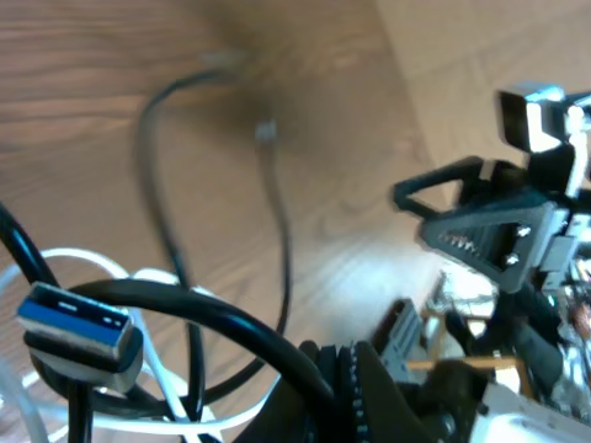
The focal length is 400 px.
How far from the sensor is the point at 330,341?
509 mm

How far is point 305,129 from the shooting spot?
21.66 inches

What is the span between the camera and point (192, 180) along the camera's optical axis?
0.40 meters

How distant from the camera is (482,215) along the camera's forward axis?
224 mm

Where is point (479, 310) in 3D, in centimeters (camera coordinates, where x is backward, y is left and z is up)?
(-213.2, -102.6, -49.8)

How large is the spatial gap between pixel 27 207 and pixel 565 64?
83.7cm

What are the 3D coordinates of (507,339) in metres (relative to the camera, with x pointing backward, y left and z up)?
(-1.646, -0.922, -0.512)

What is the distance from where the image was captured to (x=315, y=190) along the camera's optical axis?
1.781 ft

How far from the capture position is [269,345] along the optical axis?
0.07 m

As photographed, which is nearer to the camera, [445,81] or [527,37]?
[527,37]

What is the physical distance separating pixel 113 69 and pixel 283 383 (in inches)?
14.27

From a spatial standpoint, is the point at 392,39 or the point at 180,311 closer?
the point at 180,311

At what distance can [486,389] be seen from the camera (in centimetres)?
41.2

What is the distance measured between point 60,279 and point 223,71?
0.895 feet

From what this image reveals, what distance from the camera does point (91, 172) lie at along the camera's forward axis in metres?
0.33

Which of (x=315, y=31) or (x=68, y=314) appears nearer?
(x=68, y=314)

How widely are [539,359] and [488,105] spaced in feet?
4.17

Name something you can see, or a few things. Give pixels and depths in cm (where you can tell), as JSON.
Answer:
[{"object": "blue-tipped USB plug", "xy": [76, 335], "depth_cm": 8.0}, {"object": "black cable", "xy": [206, 323]}]
